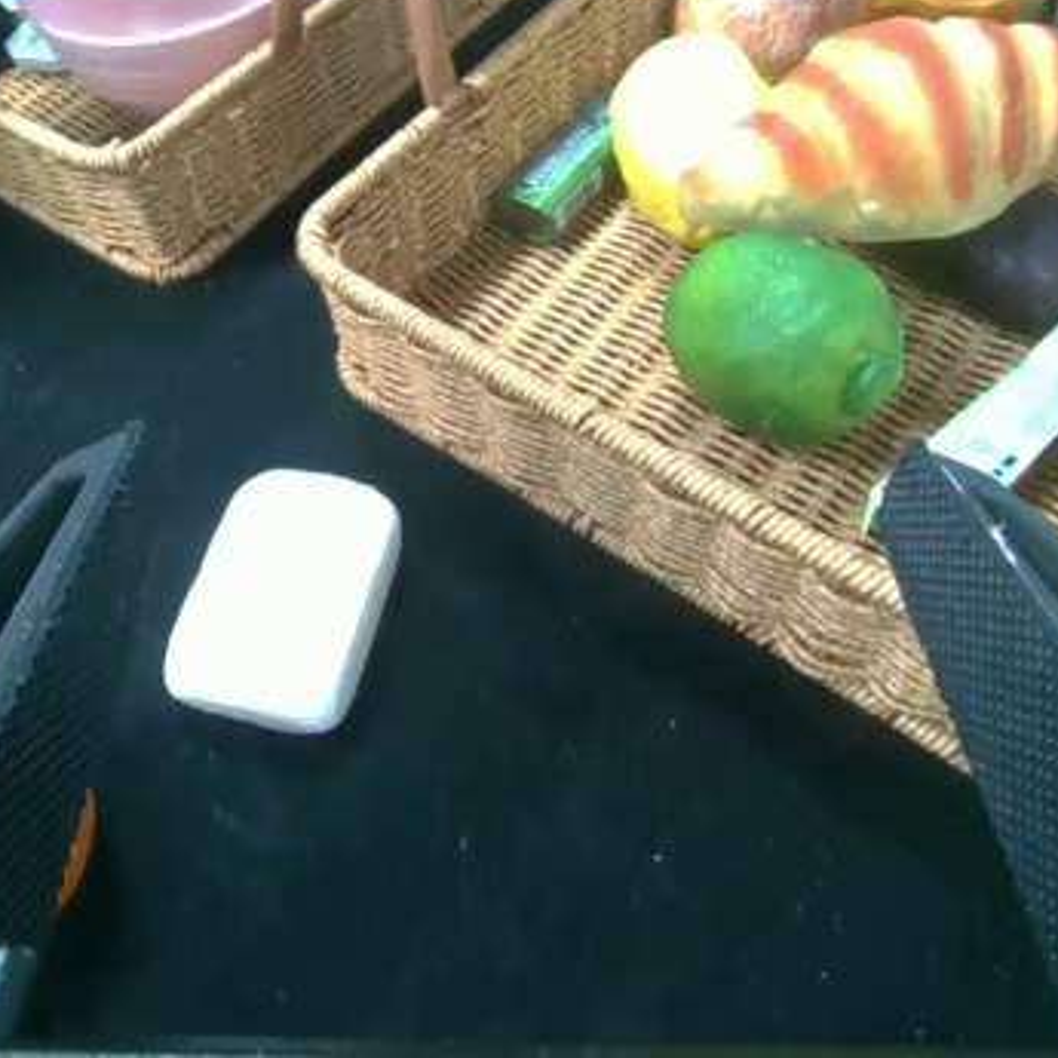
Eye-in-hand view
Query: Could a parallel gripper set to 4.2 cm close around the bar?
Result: no
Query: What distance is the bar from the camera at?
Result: 32.2 cm
